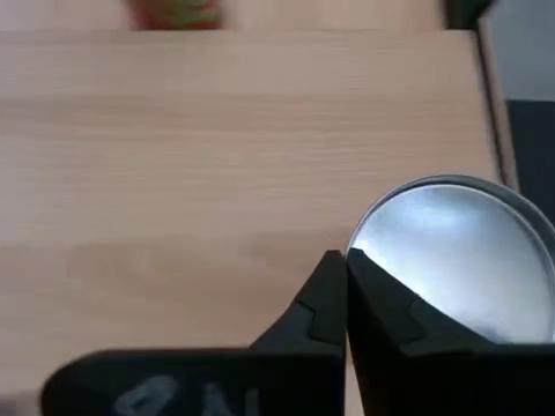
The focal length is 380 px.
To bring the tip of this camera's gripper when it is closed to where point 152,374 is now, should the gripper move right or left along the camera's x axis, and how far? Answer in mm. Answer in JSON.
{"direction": "left", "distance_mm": 32}

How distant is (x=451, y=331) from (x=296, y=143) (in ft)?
0.547

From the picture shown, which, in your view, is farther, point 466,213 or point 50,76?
point 50,76

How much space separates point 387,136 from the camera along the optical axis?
0.711ft

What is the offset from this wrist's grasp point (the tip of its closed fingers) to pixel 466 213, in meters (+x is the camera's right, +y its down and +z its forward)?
(0.041, -0.017, 0.010)

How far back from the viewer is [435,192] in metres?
0.118

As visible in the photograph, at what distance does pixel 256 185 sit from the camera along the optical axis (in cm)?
21.1

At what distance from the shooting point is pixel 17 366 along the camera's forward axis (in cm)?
19.2

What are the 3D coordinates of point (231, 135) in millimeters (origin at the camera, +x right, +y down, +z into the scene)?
(-25, -41, 217)

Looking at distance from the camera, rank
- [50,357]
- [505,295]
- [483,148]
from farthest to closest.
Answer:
[483,148] > [50,357] > [505,295]

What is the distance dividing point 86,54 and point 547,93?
1.395 meters

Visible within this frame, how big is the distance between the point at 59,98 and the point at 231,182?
0.355 feet

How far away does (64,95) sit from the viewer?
22.2cm

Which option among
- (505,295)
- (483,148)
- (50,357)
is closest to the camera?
(505,295)

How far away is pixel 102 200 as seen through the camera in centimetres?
20.9

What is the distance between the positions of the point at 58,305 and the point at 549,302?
0.707 feet

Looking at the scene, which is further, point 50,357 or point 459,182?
point 50,357

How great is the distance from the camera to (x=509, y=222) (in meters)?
0.117

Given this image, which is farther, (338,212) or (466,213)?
(338,212)

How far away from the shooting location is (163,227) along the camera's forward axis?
20.6 centimetres

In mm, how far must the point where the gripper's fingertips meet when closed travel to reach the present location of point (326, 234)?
97

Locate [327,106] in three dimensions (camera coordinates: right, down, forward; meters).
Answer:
(0.030, -0.060, 0.221)

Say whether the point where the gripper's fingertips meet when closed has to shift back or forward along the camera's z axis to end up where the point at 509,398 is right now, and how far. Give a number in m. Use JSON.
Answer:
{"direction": "back", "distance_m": 0.075}

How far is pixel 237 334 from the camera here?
0.194 m

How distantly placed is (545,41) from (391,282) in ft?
5.073

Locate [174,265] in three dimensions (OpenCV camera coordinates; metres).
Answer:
(-0.053, 0.030, 0.202)

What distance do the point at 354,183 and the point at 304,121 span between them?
0.046 metres
